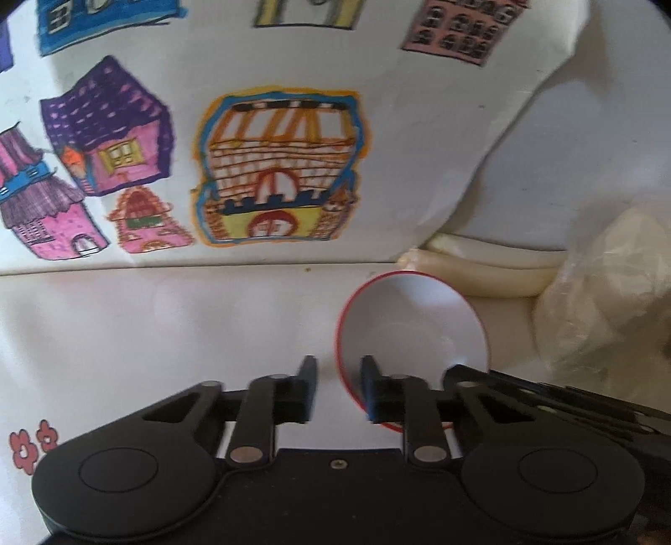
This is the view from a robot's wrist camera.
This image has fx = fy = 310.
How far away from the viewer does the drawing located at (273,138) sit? 11.8 centimeters
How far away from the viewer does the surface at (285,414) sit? 9.6 centimeters
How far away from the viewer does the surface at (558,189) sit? 16.5 centimeters
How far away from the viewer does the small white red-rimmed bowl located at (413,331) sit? 18.3 centimeters
